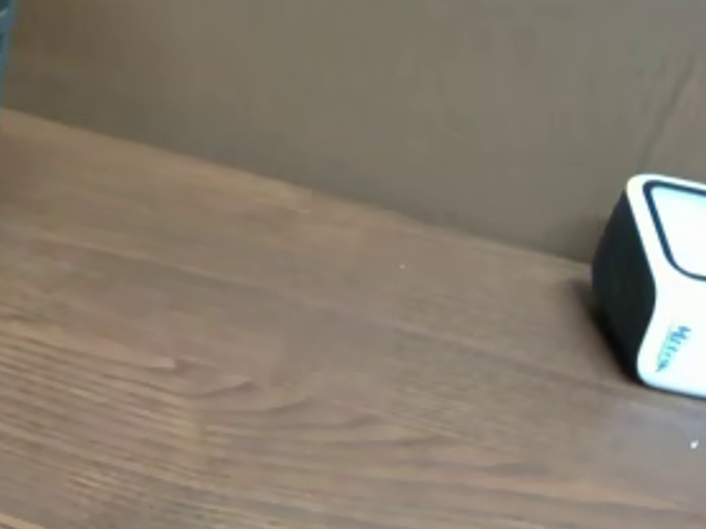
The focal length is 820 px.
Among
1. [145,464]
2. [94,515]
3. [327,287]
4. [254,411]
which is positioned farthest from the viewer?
[327,287]

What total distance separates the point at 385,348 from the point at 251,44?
0.264 metres

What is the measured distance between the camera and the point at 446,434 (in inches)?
16.26

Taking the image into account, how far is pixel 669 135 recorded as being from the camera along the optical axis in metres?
0.599

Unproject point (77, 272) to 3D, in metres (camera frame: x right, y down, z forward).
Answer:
(-0.156, 0.004, 0.448)

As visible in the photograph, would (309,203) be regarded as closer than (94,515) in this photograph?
No

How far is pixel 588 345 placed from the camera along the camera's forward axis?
533 mm

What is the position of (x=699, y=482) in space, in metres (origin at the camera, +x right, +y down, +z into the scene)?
(0.171, 0.109, 0.437)

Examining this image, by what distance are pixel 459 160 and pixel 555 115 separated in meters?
0.073

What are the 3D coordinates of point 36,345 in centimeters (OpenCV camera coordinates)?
(-15.4, 4.0, 38.3)

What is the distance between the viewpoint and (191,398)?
38.3cm

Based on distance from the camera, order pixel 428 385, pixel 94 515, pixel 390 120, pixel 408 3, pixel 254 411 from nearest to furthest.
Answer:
1. pixel 94 515
2. pixel 254 411
3. pixel 428 385
4. pixel 408 3
5. pixel 390 120

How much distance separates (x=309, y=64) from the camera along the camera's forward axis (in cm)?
60.3

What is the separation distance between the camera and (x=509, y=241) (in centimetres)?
64.7

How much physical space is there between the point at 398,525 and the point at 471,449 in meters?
0.073

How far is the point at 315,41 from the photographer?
1.951ft

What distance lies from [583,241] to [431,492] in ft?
1.059

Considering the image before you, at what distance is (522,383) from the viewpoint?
1.555ft

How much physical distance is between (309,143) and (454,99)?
0.110 m

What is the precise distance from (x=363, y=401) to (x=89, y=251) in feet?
0.604

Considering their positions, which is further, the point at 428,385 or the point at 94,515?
the point at 428,385

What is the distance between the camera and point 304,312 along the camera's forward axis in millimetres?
476

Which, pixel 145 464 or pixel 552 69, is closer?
pixel 145 464
